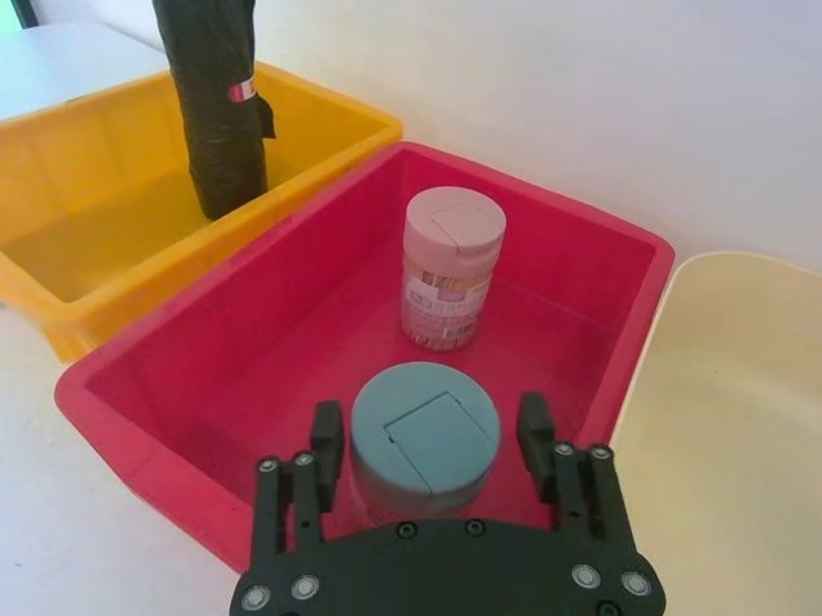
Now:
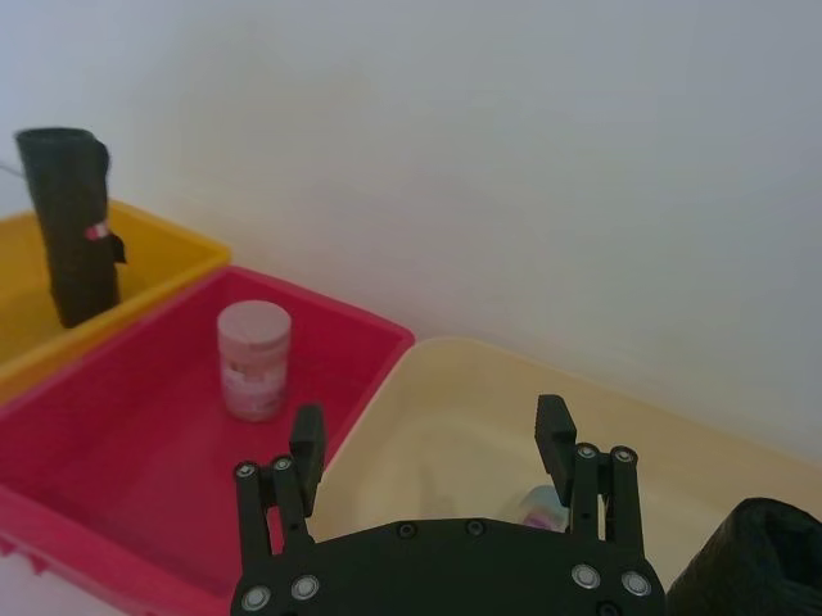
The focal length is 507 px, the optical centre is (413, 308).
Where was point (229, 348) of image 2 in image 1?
[421, 251]
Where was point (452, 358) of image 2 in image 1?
[729, 283]
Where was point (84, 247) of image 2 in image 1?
[227, 112]
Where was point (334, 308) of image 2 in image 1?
[552, 202]
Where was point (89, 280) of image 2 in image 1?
[234, 157]
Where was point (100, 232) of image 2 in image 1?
[246, 94]
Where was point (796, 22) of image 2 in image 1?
out of view
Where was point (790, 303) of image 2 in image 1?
out of view
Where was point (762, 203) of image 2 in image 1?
out of view
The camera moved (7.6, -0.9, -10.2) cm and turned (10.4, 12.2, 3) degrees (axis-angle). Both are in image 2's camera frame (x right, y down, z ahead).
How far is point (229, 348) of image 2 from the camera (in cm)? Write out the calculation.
Match in image 1: (421, 251)
Lens distortion: small
With the camera's turn undone = (421, 251) rotated by (-10.4, -12.2, -3) degrees = (311, 346)
Disparity in x = 311 − 229 = 82 px
Pixels from centre = 311 − 413 = -102 px
Depth = (focal length × move right − pixels from centre × move ahead) / disparity = (507 × 7.6 − (-102) × (-10.2)) / 82 = (3853.2 − 1040.4) / 82 = 2812.8 / 82 = 34.3 cm
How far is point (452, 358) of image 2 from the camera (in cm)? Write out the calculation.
Match in image 1: (729, 283)
Lens distortion: small
With the camera's turn undone = (729, 283) rotated by (-10.4, -12.2, -3) degrees = (597, 361)
Disparity in x = 597 − 452 = 145 px
Pixels from centre = 597 − 413 = 184 px
Depth = (focal length × move right − pixels from centre × move ahead) / disparity = (507 × 7.6 − 184 × (-10.2)) / 145 = (3853.2 − (-1876.8)) / 145 = 5730 / 145 = 39.5 cm
